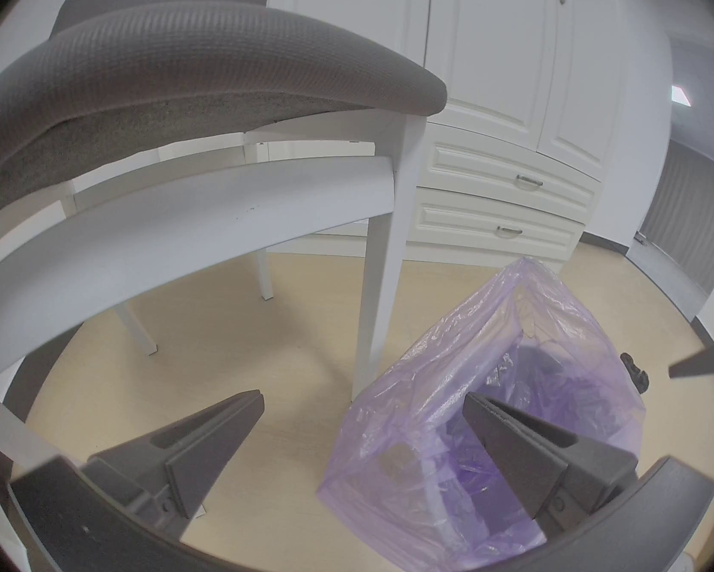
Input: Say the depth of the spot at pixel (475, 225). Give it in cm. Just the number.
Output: 67.4
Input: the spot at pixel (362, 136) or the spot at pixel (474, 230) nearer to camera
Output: spot at pixel (362, 136)
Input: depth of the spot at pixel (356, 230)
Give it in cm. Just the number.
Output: 70.4
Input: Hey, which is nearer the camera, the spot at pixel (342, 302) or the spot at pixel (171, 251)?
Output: spot at pixel (171, 251)
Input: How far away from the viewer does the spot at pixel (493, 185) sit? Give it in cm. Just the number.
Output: 57.7
